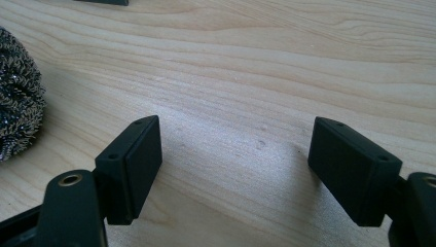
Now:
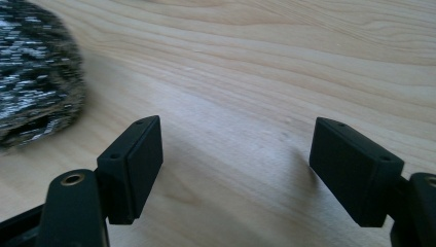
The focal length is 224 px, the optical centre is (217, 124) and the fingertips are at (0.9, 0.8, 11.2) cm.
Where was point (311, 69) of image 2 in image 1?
[285, 72]
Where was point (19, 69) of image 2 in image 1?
out of view
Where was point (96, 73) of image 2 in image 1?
[60, 88]
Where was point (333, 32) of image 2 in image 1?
[306, 33]
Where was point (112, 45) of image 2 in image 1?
[77, 58]
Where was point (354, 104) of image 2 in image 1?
[330, 106]
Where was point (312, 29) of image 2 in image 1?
[285, 31]
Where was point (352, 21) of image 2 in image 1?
[324, 21]
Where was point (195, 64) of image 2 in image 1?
[167, 73]
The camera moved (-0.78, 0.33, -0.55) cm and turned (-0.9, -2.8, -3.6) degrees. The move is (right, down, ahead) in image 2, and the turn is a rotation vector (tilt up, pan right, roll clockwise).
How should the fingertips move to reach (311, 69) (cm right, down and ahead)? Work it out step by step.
In image 1: (285, 72)
Lens distortion: small
Without the rotation = (285, 72) rotated by (0.9, 2.8, 3.6) degrees = (301, 72)
Parallax in x = 301 − 311 = -10 px
Pixels from centre = 301 − 217 = 84 px
Depth = (focal length × move right − pixels from centre × move ahead) / parallax = (224 × (-0.78) − 84 × (-0.55)) / (-10) = (-174.72 − (-46.2)) / (-10) = -128.52 / (-10) = 12.9 cm
Right of the camera = (x − centre x) × depth / focal length = (311 − 217) × 12.9 / 224 = 5.4 cm
Down from the camera = (y − centre y) × depth / focal length = (69 − 124) × 12.9 / 224 = -3.2 cm
Offset = (right, down, depth) − fingertips = (5.4, -3.2, 12.9) − (0.9, 0.8, 11.2) = (4.5, -4.0, 1.7) cm
Between the fingers? no
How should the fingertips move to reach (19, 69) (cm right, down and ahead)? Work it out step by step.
In image 1: out of view, so can't triangulate
Depth by eye ≈ 8.4 cm
Right of the camera = (x − centre x) × depth / focal length = (19 − 217) × 8.4 / 224 = -7.4 cm
Down from the camera = (y − centre y) × depth / focal length = (69 − 124) × 8.4 / 224 = -2.1 cm
Offset = (right, down, depth) − fingertips = (-7.4, -2.1, 8.4) − (0.9, 0.8, 11.2) = (-8.3, -2.9, -2.8) cm
Between the fingers? no
